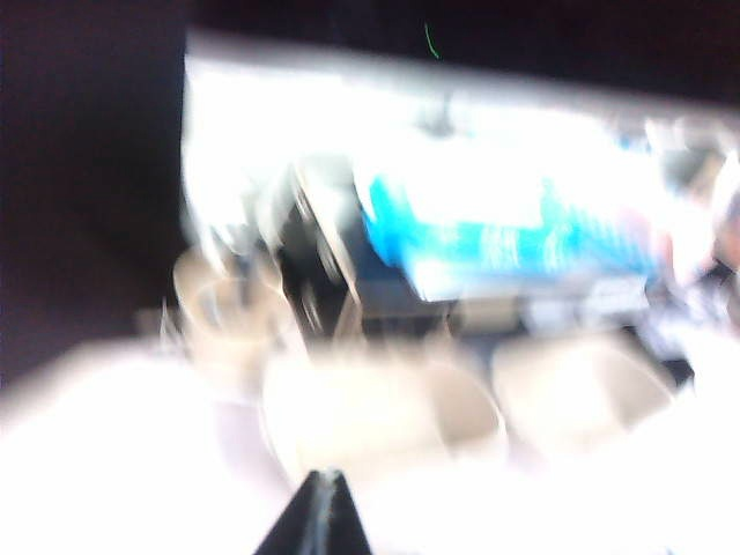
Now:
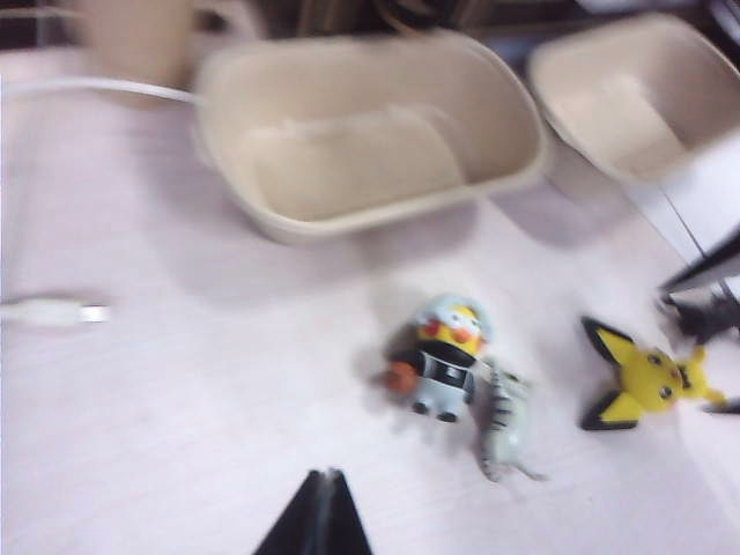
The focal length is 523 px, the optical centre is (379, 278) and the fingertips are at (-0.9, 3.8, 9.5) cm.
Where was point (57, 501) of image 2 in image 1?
out of view
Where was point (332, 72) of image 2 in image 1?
[352, 381]
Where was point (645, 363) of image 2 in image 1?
out of view
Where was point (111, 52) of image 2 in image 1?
[207, 364]
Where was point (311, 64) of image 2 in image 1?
[338, 377]
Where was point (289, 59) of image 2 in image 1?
[323, 374]
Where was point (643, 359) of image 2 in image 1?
out of view
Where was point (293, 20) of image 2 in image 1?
[328, 335]
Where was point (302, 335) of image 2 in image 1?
out of view
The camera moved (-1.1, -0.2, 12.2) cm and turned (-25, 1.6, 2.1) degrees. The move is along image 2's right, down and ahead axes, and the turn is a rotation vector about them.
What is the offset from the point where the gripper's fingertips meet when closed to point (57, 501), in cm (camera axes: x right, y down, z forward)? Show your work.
Same point in image 1: out of view, so can't triangulate
Estimated depth ≈ 20.5 cm
Right of the camera = (x - centre x) · depth / focal length = (57 - 379) · 20.5 / 523 = -12.6 cm
Down from the camera = (y - centre y) · depth / focal length = (501 - 278) · 20.5 / 523 = 8.7 cm
From the fingertips = (right, down, depth) - fingertips = (-12.6, 8.7, 20.5) - (-0.9, 3.8, 9.5) = (-11.7, 4.9, 11.0) cm
Between the fingers? no
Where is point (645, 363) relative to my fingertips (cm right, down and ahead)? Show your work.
Same point in image 1: out of view, so can't triangulate
Estimated depth ≈ 28.4 cm
Right of the camera = (x - centre x) · depth / focal length = (645 - 379) · 28.4 / 523 = 14.4 cm
Down from the camera = (y - centre y) · depth / focal length = (363 - 278) · 28.4 / 523 = 4.6 cm
From the fingertips = (right, down, depth) - fingertips = (14.4, 4.6, 28.4) - (-0.9, 3.8, 9.5) = (15.3, 0.8, 18.9) cm
Between the fingers? no
